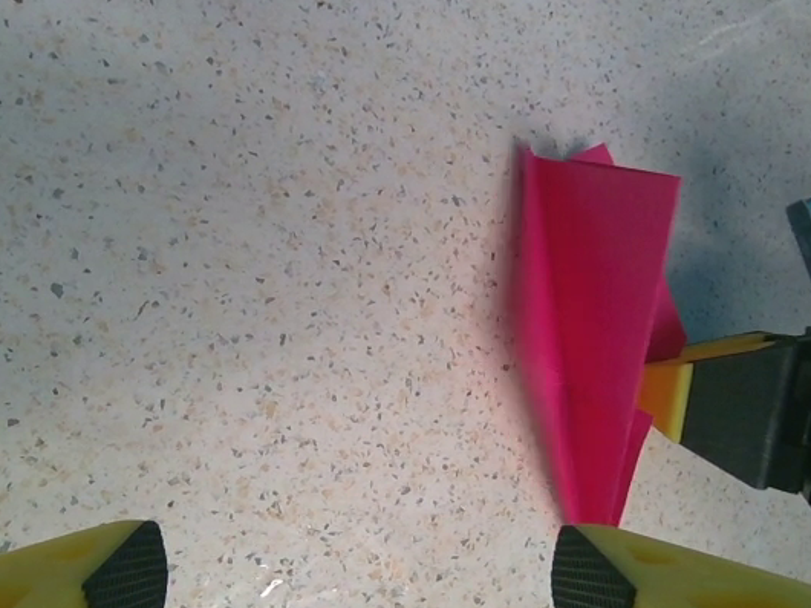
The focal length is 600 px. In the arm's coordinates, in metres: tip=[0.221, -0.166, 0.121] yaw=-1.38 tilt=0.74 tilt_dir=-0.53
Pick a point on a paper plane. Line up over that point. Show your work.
Paper plane: at (597, 319)
Where the gripper would land: (179, 459)
Gap right in the picture: about 0.168 m
Gap up in the picture: about 0.049 m
Picture right, in the arm's axes = (cos(yaw), sin(yaw)) = (cos(-1.38), sin(-1.38)) = (0.190, -0.982)
Picture up, in the arm's axes = (-sin(yaw), cos(yaw)) = (0.982, 0.190)
Move = gap right * picture right + gap up * picture up = 0.168 * (0.190, -0.982) + 0.049 * (0.982, 0.190) = (0.080, -0.156) m
Target = tip + move = (0.221, -0.166) + (0.080, -0.156) = (0.301, -0.322) m
Distance to move = sqrt(0.080^2 + (-0.156)^2) = 0.175 m
Lined up before moving (within 0.02 m)? 0.175 >= 0.02, so no
